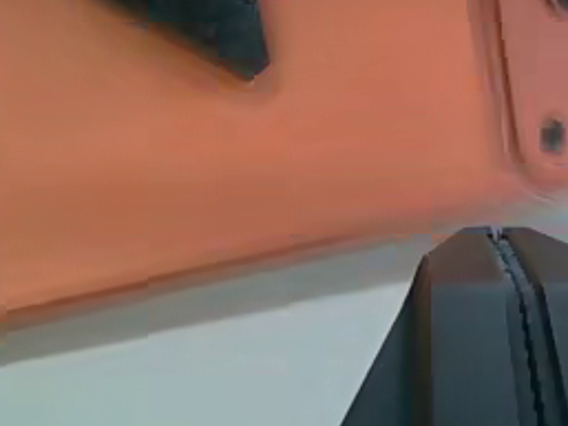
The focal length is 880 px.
At what distance from the camera does the surface at x=500, y=385 appear? Reply in plain English. Answer: The surface at x=500, y=385 sits about 6.5 centimeters away.
What's the straight distance from the surface at x=551, y=12 over to the surface at x=524, y=424? Reply in plain English. Answer: Looks like 13.4 centimeters.
What's the camera depth reading for the surface at x=555, y=422? Reply in plain English. Answer: I'd estimate 6.2 centimeters.
So how far is the surface at x=162, y=239 from the surface at x=76, y=318? Reply in plain English. Answer: About 2.1 centimeters apart.
Please tell me the depth of the surface at x=551, y=12 as seen from the camera. Reply in plain English. Answer: That's 17.7 centimeters.
Which is closer to where the photo was taken from, the surface at x=127, y=3 or the surface at x=524, y=424? Reply in plain English. Answer: The closer one is the surface at x=524, y=424.
Find the depth of the surface at x=76, y=318. Reply in plain English. Answer: Around 15.8 centimeters.
